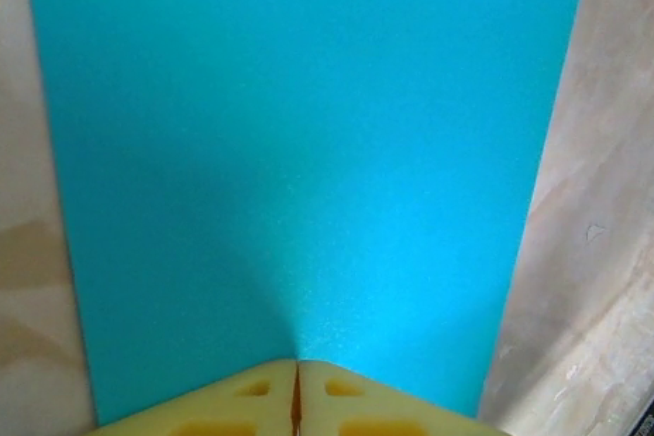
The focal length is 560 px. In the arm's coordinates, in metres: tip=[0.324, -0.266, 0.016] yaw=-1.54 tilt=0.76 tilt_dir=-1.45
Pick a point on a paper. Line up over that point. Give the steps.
Paper: at (302, 74)
Going straight down, the gripper lands at: (293, 386)
Error right in the picture ≈ -0.001 m
Error up in the picture ≈ 0.053 m
Picture right, in the arm's axes = (cos(yaw), sin(yaw)) = (cos(-1.54), sin(-1.54)) = (0.031, -1.000)
Picture up, in the arm's axes = (-sin(yaw), cos(yaw)) = (1.000, 0.031)
Move = error right × picture right + error up × picture up = -0.001 × (0.031, -1.000) + 0.053 × (1.000, 0.031) = (0.053, 0.003) m
New position = tip + move = (0.324, -0.266) + (0.053, 0.003) = (0.377, -0.263) m
Length of the move = √(0.053² + 0.003²) = 0.053 m
Already lined up (within 0.02 m)? 0.053 ≥ 0.02, so no
